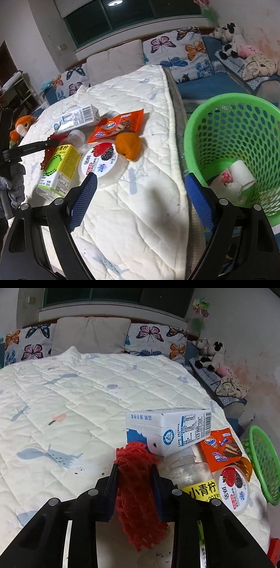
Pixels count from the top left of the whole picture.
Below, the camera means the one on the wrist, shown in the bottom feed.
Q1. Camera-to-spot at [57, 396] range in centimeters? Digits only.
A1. 21.2

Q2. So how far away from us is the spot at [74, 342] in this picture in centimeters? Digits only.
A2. 73.3

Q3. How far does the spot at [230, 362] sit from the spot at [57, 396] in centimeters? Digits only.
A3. 139.6

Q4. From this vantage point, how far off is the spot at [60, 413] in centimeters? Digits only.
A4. 18.9

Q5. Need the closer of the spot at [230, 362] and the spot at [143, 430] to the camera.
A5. spot at [143, 430]

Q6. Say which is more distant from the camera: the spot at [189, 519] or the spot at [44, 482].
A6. spot at [44, 482]

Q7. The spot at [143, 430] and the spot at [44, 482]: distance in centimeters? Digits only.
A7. 13.1

